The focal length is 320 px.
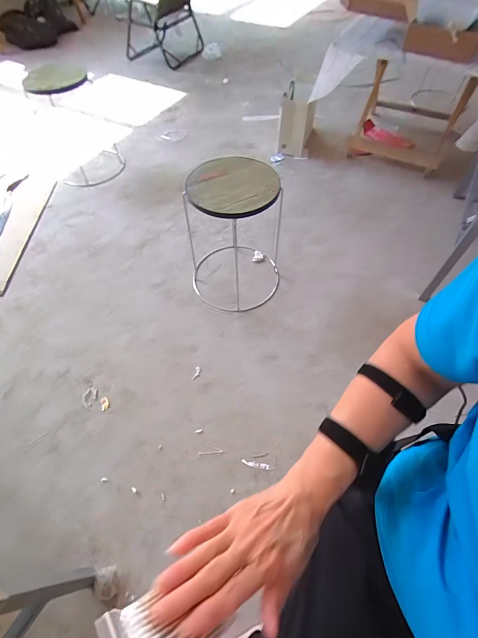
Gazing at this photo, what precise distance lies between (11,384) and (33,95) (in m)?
1.320

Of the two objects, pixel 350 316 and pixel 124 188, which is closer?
pixel 350 316

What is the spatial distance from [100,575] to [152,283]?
88.9 cm

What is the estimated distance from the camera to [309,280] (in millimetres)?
1234

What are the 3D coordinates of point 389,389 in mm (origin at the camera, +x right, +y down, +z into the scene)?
(152, 71, 321)

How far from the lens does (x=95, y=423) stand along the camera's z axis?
0.955 metres

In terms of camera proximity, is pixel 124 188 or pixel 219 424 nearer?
pixel 219 424

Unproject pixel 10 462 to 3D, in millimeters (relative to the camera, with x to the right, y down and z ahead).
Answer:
(-630, 395, 872)

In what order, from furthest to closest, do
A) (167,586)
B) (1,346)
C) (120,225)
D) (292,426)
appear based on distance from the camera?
(120,225), (1,346), (292,426), (167,586)

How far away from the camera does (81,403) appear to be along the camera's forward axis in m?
0.989

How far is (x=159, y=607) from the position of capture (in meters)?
0.243

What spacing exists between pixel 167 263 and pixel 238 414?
64.0 centimetres

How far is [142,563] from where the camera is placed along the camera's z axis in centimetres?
72.4

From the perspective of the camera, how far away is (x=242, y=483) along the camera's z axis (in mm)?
862

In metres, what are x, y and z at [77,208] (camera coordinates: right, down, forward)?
(-0.762, -0.520, 1.495)

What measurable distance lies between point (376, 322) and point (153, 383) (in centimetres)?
78.5

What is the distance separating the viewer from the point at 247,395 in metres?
0.994

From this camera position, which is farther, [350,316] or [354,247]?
[354,247]

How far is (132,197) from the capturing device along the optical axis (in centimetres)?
150.8

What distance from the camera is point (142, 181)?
1.527 m

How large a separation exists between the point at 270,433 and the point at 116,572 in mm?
496

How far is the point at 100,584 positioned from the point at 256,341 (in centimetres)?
75.4

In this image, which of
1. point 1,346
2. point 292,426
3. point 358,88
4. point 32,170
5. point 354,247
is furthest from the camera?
point 358,88
